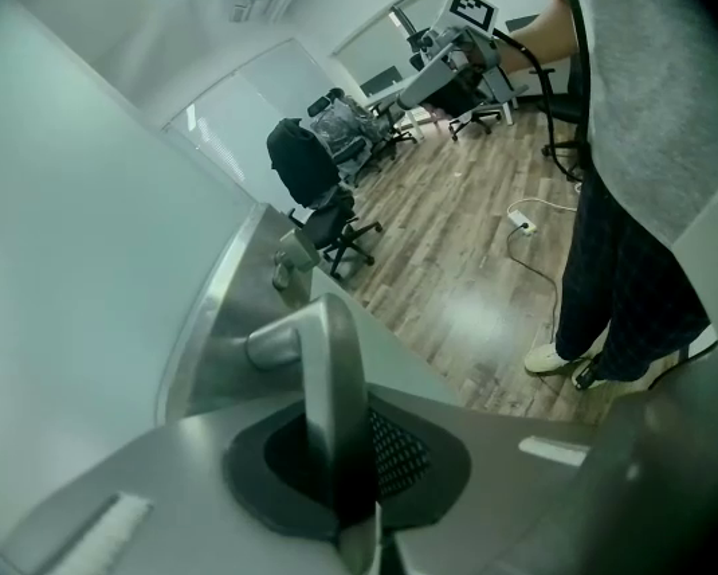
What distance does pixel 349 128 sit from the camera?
6.927ft

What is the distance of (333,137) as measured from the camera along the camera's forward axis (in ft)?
7.498

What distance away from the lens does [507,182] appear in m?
1.153

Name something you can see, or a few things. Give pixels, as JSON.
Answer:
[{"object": "door", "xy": [61, 255]}, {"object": "lever handle", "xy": [330, 376]}]

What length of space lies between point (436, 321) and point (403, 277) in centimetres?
38.9

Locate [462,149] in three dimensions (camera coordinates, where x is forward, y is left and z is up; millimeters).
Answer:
(1608, -1020, 1310)

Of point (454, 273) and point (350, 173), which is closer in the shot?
point (454, 273)

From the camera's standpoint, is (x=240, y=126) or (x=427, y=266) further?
(x=240, y=126)

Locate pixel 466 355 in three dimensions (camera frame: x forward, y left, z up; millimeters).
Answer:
(861, -500, -314)

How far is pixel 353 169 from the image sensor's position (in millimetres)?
2455

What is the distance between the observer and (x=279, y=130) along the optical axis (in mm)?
1106

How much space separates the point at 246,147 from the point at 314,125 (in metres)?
0.954

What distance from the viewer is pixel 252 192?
2.217 meters

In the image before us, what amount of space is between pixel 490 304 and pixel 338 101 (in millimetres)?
2578

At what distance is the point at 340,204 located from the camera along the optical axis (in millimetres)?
1310

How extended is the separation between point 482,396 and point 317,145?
1670 millimetres

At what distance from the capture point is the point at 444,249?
4.008ft
